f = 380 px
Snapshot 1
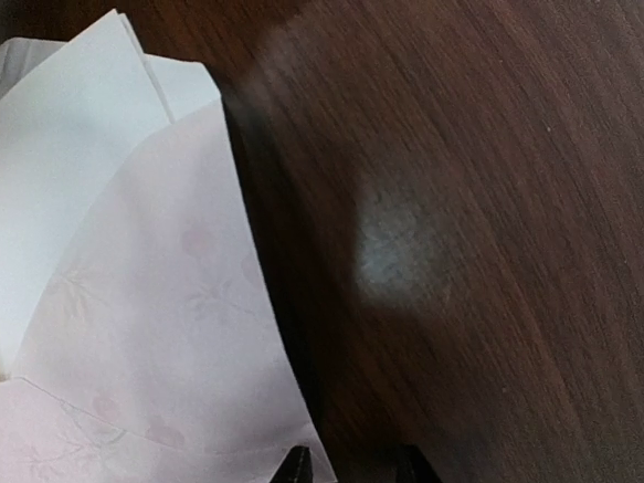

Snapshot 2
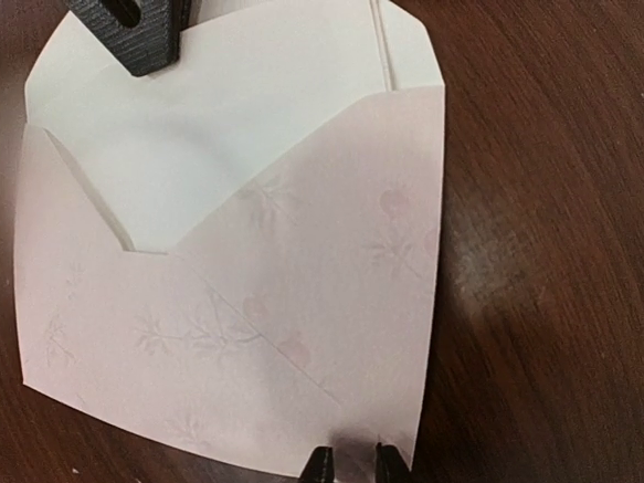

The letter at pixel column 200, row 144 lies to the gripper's left.
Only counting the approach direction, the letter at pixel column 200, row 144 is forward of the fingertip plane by 4.1 cm.
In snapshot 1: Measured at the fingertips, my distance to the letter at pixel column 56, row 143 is 12.5 cm.
